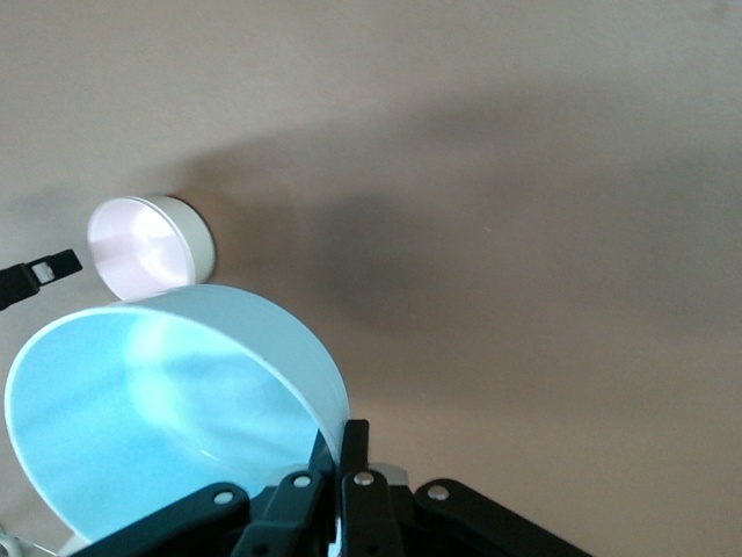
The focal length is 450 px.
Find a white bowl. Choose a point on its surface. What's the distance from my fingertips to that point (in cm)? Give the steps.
Where the fingertips would meet: at (344, 443), depth ~ 16.4 cm
White bowl: at (189, 232), depth ~ 42.0 cm
Forward = object depth - fingertip depth = 42.0 - 16.4 = 25.6 cm
Right of the fingertips ~ -16.2 cm
Down from the fingertips ~ -10.4 cm
Straight-line distance = sqrt(forward**2 + right**2 + down**2) = sqrt(25.6**2 + (-16.2)**2 + (-10.4)**2) = 32.0 cm
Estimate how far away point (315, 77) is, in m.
0.357
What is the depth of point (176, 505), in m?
0.107
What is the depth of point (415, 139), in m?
0.343
